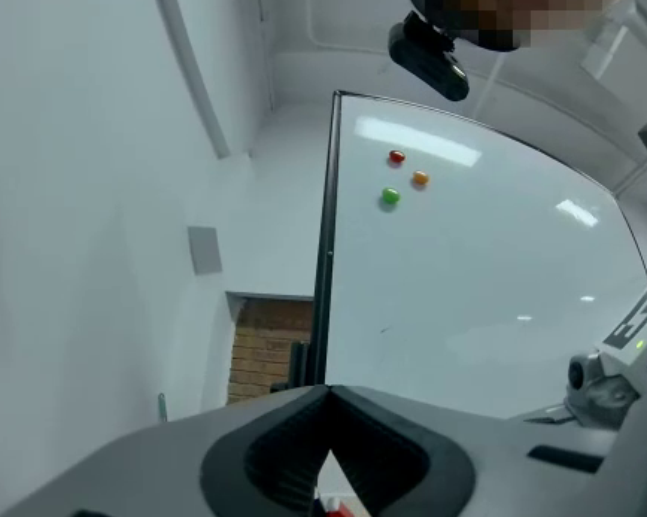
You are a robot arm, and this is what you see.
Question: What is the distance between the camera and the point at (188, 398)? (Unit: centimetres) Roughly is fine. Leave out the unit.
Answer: 71

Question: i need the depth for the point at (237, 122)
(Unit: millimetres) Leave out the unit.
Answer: 1138

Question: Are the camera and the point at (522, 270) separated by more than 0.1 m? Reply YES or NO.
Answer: YES

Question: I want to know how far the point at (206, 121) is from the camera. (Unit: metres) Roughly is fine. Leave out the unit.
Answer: 0.92

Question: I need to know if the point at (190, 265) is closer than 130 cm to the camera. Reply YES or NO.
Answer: YES

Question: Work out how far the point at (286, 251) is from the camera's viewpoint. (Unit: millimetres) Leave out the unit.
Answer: 1047

